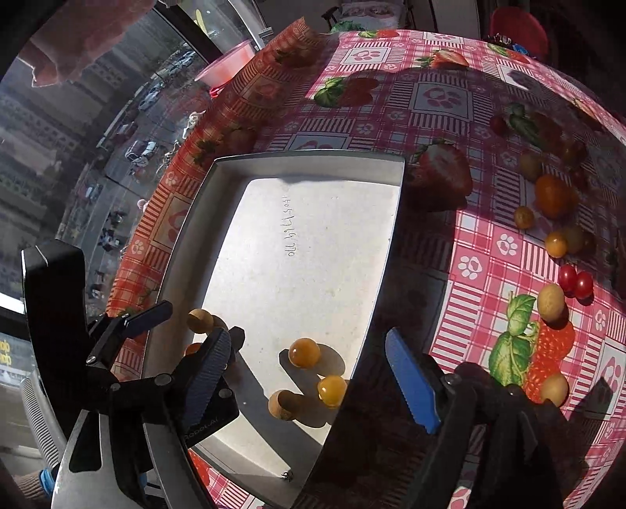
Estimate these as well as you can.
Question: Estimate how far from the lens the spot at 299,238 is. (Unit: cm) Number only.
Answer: 21.0

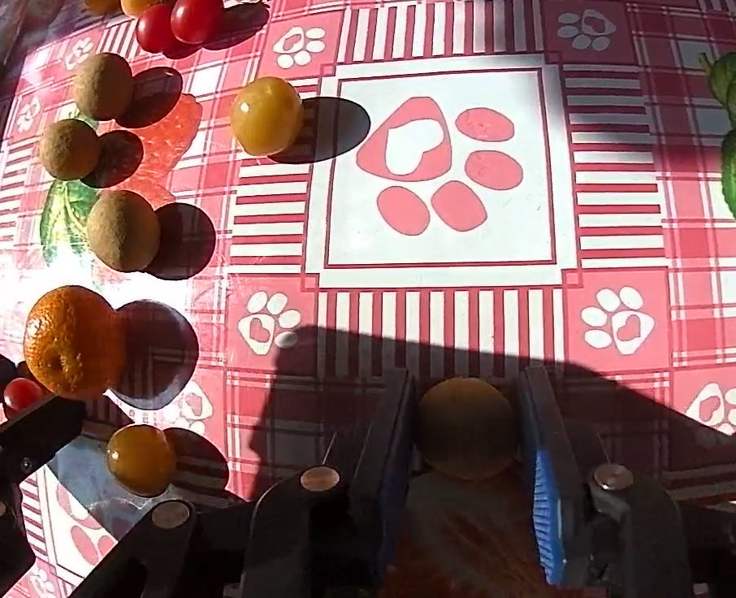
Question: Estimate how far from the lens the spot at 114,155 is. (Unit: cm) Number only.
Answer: 17.5

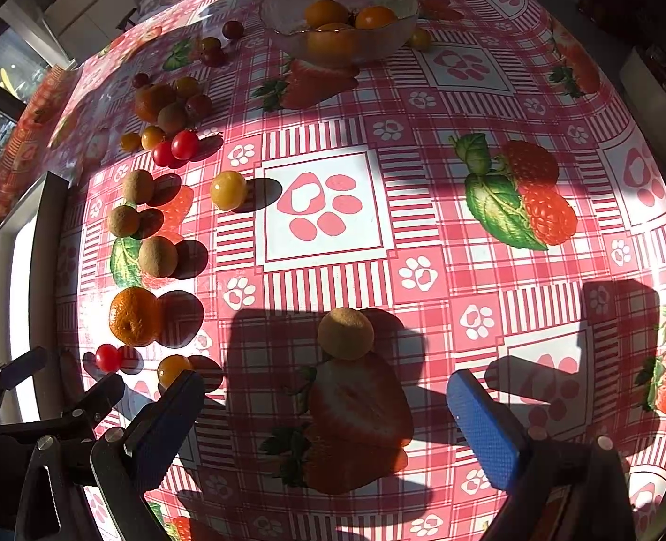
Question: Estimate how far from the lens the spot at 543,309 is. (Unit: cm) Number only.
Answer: 13.2

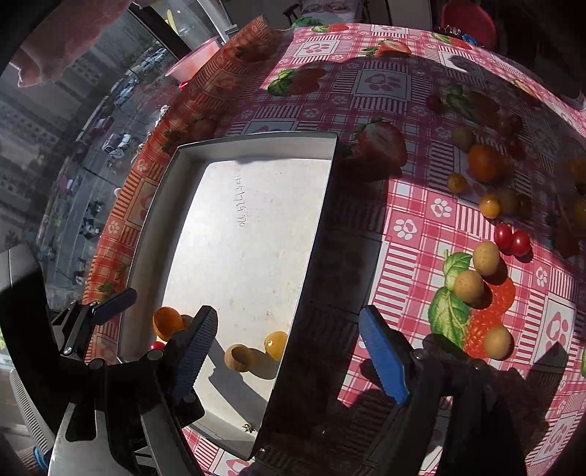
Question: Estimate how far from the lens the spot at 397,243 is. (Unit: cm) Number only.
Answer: 16.7

